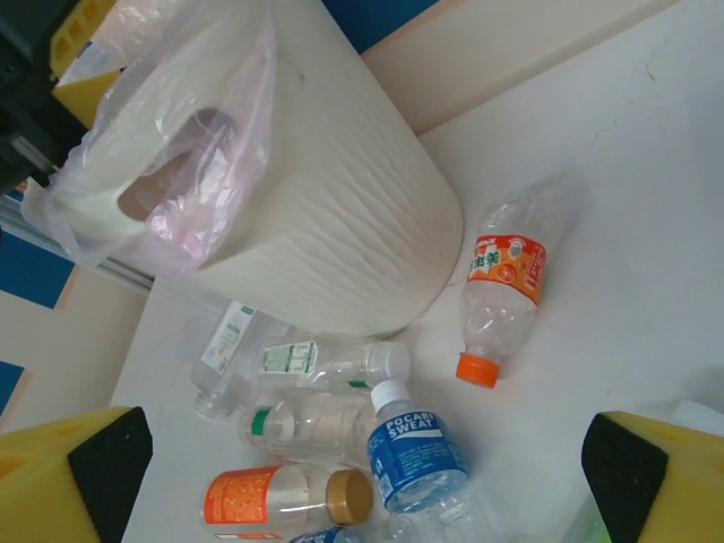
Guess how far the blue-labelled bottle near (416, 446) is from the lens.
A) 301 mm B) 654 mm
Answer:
A)
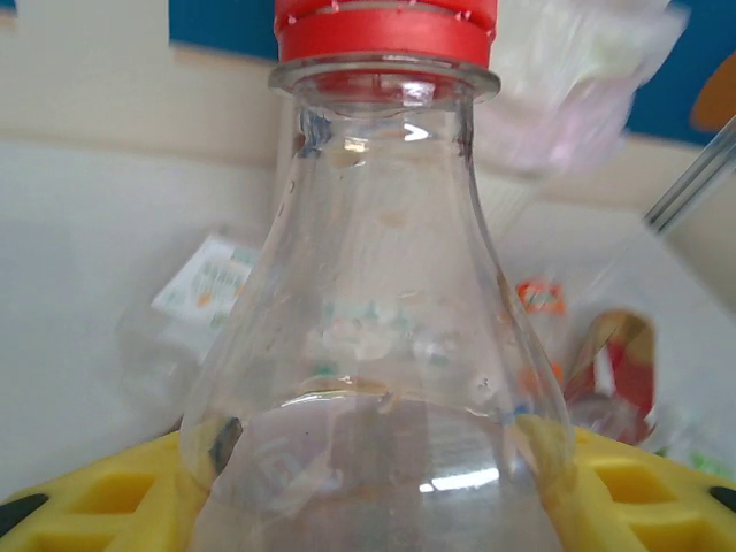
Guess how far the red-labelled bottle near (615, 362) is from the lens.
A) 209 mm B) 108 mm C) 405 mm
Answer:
C)
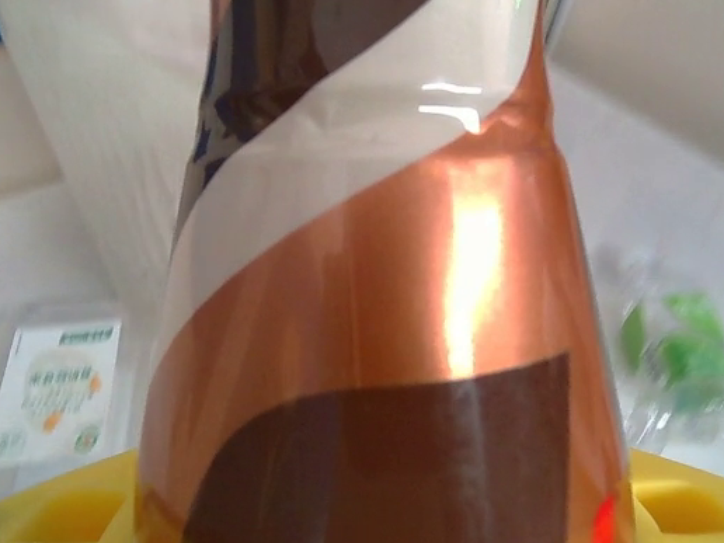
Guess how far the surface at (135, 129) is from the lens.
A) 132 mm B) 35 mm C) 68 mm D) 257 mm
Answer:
D)
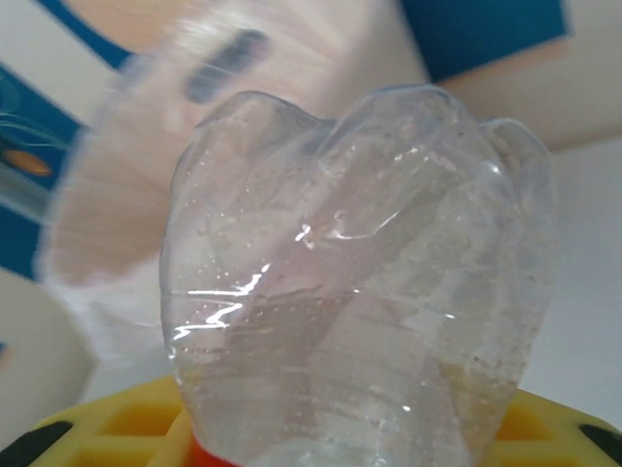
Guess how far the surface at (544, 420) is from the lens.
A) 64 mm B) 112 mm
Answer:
A)
